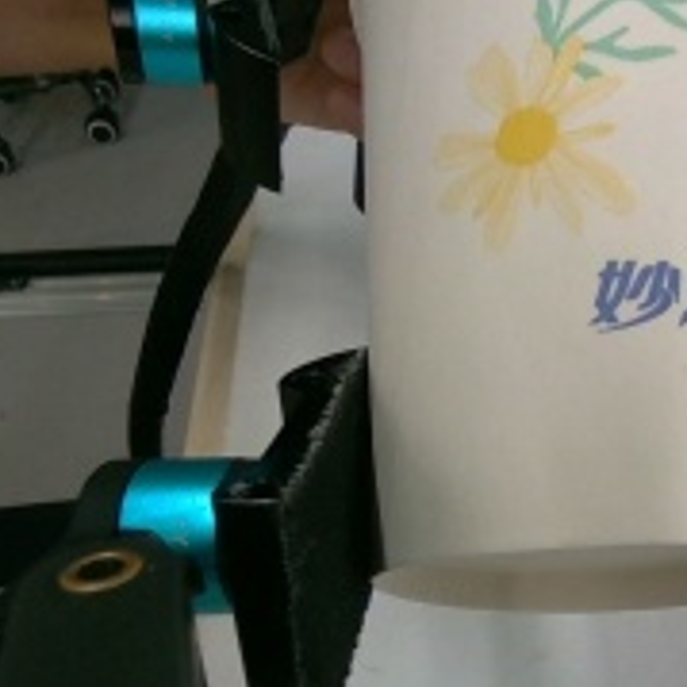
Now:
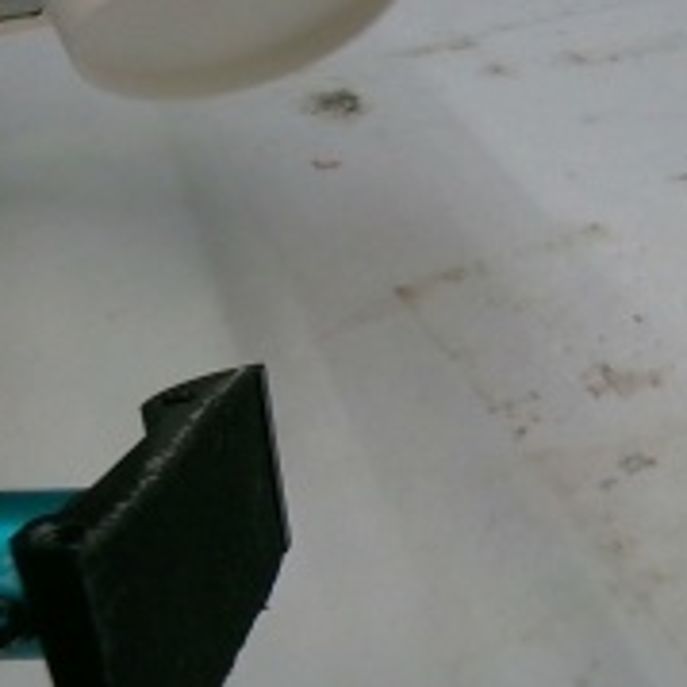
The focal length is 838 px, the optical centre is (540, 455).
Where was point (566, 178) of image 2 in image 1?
out of view
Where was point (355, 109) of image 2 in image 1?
hidden
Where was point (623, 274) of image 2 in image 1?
out of view
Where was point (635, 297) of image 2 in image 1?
out of view
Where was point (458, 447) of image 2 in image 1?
out of view
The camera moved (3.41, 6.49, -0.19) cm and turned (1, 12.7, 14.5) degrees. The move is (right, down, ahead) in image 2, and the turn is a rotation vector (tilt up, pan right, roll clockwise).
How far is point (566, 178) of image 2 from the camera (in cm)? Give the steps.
In image 1: out of view, so can't triangulate
Depth by eye ≈ 30.4 cm
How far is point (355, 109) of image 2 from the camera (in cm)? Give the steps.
In image 1: hidden, so can't triangulate
Depth by eye ≈ 34.8 cm
